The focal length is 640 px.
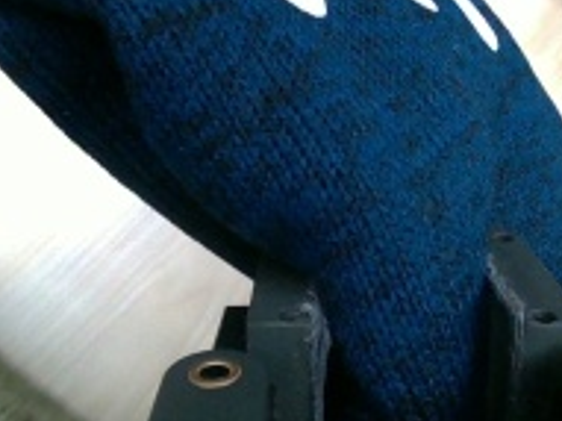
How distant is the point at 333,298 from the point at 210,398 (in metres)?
0.03

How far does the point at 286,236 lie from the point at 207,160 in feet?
0.05

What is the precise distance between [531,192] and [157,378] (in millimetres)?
243

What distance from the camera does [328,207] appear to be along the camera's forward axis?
85 mm

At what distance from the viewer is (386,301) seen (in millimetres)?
84

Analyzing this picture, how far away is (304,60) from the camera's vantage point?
0.291ft

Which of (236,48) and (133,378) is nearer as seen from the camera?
(236,48)

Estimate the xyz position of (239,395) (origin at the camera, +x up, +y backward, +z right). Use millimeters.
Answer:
(-20, -68, -4)

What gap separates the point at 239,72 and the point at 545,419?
0.06 m

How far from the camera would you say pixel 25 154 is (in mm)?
363

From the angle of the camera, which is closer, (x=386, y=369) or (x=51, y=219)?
(x=386, y=369)

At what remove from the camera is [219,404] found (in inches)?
2.63

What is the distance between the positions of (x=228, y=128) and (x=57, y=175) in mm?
300

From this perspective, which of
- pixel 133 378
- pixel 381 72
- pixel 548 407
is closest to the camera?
pixel 548 407

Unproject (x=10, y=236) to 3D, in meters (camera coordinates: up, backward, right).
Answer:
(-0.014, -0.346, -0.141)

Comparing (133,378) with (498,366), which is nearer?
(498,366)

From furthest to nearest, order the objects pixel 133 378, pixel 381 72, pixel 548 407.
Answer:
1. pixel 133 378
2. pixel 381 72
3. pixel 548 407

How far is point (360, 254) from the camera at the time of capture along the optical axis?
85mm

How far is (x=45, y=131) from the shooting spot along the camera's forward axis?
369 millimetres

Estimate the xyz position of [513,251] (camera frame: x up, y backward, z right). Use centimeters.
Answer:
(-0.6, -9.3, 3.5)

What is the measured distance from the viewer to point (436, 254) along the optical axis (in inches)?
3.40

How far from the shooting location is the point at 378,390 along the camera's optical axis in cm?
8.4
